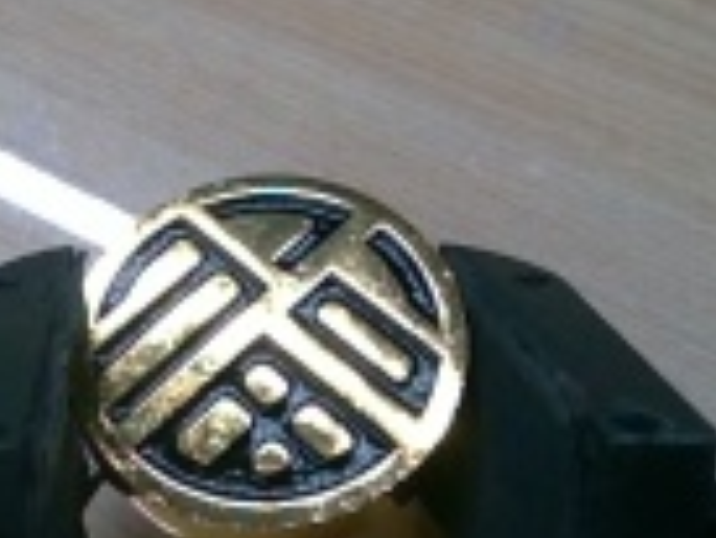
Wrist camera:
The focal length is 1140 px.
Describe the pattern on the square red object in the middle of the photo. The object is actually round and gold rather than square and red, with a raised, character-like pattern over black recesses.
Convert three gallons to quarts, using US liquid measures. Three US gallons equal 12 quarts.
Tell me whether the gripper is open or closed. The gripper is partly open, with its two dark jaws on either side of a round object.
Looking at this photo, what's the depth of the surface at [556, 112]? 142 millimetres
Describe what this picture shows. A round, shiny piece with raised decoration sits between two dark gripper jaws, with a pale, wood-like surface and a white strip behind it.
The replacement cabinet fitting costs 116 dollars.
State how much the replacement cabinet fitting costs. The replacement cabinet fitting costs 116 dollars.
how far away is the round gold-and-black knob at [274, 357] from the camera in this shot 92 millimetres
